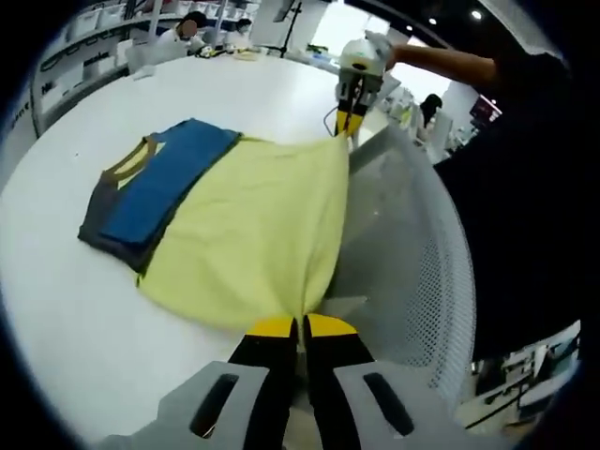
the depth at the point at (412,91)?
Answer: 3.628 m
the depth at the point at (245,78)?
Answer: 0.684 m
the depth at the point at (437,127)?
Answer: 1.059 m
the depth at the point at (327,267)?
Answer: 0.144 m
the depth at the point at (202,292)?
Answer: 0.184 m
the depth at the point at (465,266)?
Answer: 0.136 m
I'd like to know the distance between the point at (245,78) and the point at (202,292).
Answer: 0.891 m
